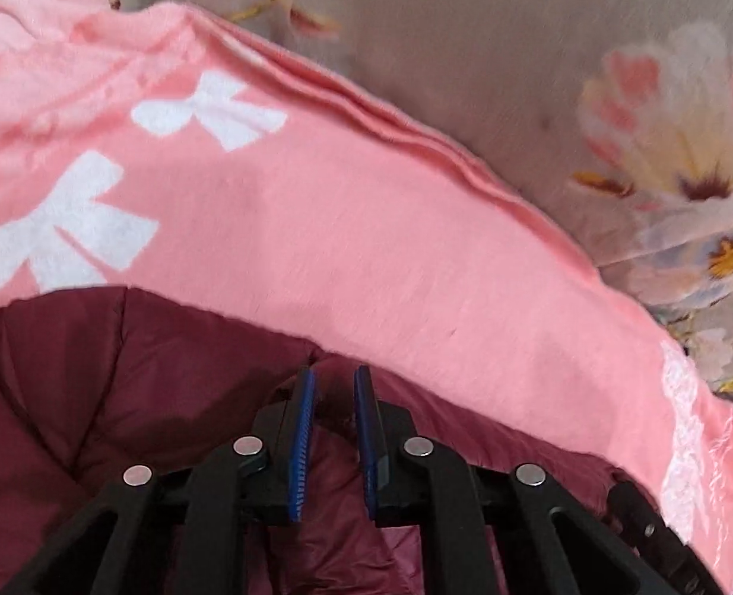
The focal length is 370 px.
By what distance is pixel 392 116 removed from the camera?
259mm

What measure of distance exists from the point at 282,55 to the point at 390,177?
132 mm

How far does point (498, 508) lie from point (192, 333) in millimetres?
118

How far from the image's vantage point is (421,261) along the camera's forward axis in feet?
0.734

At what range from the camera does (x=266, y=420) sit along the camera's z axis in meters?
0.089

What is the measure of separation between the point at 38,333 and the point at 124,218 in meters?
0.084

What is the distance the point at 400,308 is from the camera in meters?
0.200

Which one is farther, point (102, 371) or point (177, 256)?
point (177, 256)

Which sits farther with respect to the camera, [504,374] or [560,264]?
[560,264]

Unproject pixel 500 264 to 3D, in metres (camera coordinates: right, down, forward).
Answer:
(0.097, -0.023, 0.251)

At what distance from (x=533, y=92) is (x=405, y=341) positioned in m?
0.189

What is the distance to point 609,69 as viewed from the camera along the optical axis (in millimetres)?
159

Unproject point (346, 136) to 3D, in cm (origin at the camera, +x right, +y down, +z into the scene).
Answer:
(-1.4, -12.3, 26.2)

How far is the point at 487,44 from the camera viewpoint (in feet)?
0.614

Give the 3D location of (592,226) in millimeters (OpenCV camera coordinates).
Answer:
(206, -61, 281)

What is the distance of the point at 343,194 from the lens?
229 mm

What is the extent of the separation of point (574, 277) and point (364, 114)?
9.19 inches

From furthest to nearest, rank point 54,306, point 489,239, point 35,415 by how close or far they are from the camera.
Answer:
point 489,239
point 54,306
point 35,415

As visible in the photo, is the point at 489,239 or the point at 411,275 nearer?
the point at 411,275

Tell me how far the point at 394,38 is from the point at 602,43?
14.5 centimetres

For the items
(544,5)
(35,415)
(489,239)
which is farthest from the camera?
(489,239)

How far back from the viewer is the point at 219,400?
11.7cm

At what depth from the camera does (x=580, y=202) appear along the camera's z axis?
26.5 cm
